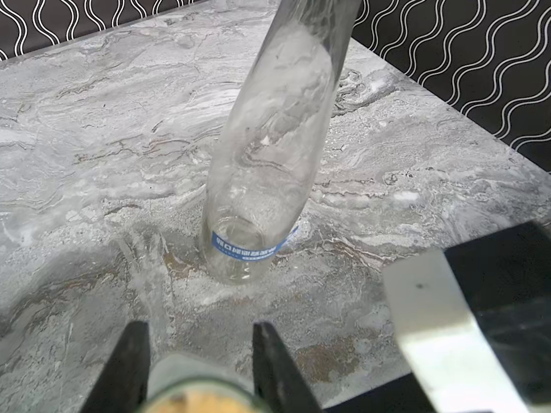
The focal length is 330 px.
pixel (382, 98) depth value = 54.0 centimetres
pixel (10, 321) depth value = 26.2 centimetres
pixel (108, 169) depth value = 35.5 centimetres
